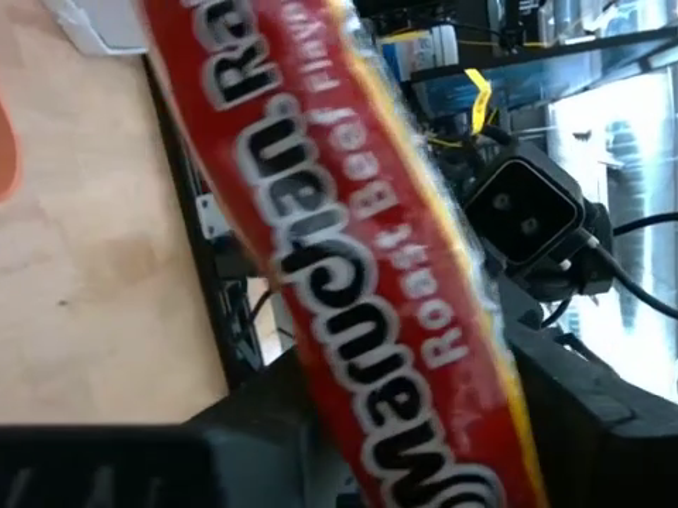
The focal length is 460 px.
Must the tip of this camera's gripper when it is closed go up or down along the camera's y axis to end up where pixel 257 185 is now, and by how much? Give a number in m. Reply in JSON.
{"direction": "up", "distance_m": 0.030}

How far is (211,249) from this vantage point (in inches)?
21.98

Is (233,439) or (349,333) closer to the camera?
(233,439)

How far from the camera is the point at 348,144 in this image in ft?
0.23

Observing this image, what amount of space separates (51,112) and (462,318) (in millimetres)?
424

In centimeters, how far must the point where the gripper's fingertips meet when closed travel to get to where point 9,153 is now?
25.7

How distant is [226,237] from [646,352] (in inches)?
166.37

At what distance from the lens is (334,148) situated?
6.9 cm

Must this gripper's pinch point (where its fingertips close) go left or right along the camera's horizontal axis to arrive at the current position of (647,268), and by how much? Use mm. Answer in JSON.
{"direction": "right", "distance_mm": 2638}

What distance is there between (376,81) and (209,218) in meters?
0.51

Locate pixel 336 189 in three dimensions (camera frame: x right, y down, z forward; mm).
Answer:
(0, -10, 68)

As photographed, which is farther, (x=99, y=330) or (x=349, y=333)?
(x=99, y=330)

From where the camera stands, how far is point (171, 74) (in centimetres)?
7.3

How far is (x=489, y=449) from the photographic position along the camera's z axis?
0.216 feet

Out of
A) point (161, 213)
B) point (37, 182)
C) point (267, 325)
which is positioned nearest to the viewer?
point (37, 182)

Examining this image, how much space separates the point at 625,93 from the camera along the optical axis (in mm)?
3824

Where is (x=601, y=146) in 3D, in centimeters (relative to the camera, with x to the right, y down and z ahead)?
(236.8, -97.9, 395.1)

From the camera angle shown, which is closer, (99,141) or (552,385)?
(552,385)

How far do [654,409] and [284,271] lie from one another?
55mm

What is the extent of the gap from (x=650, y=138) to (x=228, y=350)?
4.34m

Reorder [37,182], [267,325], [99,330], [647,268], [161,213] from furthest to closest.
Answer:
[647,268] > [267,325] > [161,213] > [99,330] > [37,182]

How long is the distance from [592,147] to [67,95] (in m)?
4.50

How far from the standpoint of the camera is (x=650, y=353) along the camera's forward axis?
3.65 meters

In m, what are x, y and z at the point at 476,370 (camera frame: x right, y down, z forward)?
(0.020, 0.017, 0.066)

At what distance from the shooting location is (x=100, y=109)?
44.1cm

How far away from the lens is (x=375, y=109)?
70 mm

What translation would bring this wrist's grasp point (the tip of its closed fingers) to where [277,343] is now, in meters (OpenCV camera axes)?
(-0.116, 0.123, 0.633)
